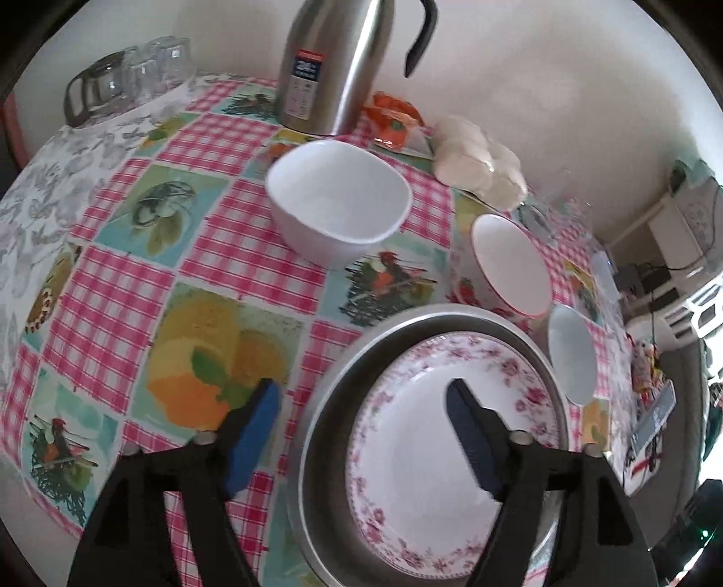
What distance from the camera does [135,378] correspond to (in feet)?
0.50

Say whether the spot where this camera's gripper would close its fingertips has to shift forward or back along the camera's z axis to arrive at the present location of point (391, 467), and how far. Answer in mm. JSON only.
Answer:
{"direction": "forward", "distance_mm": 31}

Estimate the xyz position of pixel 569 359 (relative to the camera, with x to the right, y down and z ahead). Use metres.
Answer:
(0.249, 0.058, 0.258)

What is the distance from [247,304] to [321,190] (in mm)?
134

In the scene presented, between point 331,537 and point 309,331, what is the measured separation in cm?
14.9

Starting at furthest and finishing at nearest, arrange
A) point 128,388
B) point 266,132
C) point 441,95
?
point 441,95, point 266,132, point 128,388

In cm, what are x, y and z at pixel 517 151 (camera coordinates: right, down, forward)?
(33.2, -33.4, 44.5)

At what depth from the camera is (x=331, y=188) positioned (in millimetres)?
255

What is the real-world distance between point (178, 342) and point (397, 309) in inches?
7.29

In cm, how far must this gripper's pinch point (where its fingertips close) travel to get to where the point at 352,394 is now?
2.4

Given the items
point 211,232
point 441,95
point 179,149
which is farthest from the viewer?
point 441,95

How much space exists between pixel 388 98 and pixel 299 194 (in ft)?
0.84

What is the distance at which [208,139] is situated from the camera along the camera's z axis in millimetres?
257

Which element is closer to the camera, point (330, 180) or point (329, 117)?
point (330, 180)

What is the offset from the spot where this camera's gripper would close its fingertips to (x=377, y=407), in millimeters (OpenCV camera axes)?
(11, 24, 31)

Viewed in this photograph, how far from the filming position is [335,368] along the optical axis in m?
0.15

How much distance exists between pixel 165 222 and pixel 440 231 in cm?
29.3

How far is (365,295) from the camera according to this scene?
0.788ft

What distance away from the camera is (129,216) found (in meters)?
0.19

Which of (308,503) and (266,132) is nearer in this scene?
(308,503)

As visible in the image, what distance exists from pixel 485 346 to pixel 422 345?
59 mm

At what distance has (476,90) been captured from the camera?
1.165 ft

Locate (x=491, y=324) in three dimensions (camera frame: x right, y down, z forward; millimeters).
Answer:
(101, 11, 196)

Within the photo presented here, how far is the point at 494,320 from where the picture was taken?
196mm

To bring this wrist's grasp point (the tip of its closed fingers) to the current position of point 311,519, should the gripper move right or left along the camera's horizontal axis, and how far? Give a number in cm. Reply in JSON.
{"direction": "left", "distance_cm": 2.6}

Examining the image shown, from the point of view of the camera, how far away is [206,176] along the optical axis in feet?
0.78

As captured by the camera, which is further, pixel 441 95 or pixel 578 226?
pixel 441 95
